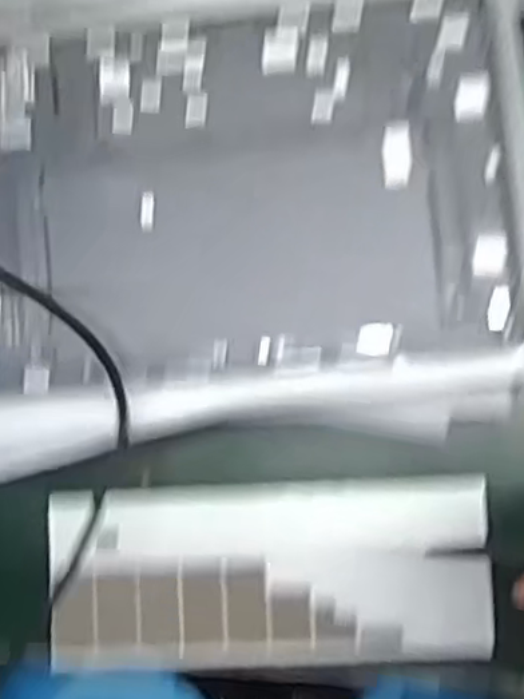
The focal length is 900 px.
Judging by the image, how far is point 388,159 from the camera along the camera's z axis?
1.353ft

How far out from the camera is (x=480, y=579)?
44.7 cm

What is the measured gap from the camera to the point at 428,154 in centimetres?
41.1

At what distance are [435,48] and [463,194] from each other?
6.9 centimetres

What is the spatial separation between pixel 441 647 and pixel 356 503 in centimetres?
8.0

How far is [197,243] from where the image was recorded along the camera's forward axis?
41.5 cm

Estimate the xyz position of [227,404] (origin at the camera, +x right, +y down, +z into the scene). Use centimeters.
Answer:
(-1.5, 2.5, 41.1)

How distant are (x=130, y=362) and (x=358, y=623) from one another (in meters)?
0.173

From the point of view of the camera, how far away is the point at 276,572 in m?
0.454

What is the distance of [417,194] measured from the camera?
411 mm

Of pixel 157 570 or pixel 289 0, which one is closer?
pixel 289 0

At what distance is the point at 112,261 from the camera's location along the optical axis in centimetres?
41.6

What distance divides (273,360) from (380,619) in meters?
0.145

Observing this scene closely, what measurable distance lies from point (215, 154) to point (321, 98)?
55 mm

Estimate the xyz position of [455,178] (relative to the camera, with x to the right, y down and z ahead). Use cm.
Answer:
(8.8, -7.8, 40.9)

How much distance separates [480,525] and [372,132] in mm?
198

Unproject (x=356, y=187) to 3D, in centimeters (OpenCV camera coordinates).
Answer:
(4.3, -7.4, 41.4)

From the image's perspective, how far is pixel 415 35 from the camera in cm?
41.3

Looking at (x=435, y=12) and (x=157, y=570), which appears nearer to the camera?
(x=435, y=12)

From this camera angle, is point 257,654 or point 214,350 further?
point 257,654

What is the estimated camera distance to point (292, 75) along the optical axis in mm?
417
